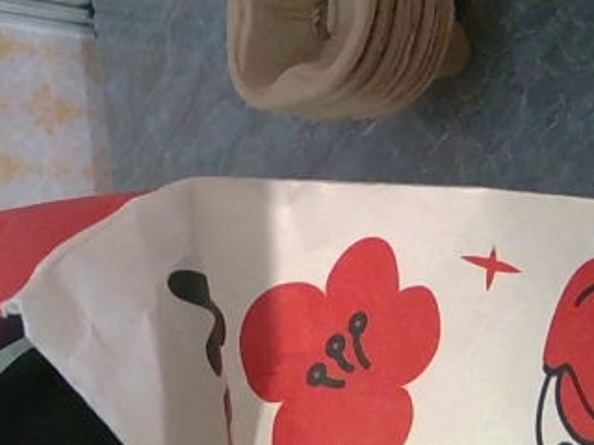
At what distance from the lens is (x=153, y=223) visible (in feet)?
0.290

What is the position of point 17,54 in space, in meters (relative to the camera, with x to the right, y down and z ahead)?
(-0.310, -0.186, 0.785)

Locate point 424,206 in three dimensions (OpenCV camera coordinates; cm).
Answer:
(2.1, -0.3, 12.3)

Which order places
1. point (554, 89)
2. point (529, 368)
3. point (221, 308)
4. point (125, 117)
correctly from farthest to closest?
point (125, 117)
point (554, 89)
point (529, 368)
point (221, 308)

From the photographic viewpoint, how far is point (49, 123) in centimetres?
78.4

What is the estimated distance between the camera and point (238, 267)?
0.330 ft

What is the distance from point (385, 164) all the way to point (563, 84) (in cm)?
11.1

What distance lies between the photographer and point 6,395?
0.387ft

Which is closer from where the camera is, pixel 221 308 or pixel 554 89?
pixel 221 308

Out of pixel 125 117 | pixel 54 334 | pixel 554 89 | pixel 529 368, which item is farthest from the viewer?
pixel 125 117

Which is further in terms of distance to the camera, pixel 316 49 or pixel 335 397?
pixel 316 49

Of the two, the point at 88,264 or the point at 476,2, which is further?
the point at 476,2

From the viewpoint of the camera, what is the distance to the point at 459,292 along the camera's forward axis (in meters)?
0.128

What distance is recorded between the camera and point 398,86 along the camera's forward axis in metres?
0.317

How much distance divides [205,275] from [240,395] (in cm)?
2.0

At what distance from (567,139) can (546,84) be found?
0.027m

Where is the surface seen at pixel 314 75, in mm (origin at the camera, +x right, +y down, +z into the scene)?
(7, -63, 314)

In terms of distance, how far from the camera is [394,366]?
0.393 feet

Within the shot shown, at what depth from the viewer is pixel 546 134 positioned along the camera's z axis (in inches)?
12.71

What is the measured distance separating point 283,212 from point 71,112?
753 mm

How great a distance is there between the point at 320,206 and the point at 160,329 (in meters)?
0.038

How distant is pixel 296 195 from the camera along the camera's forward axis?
0.351ft
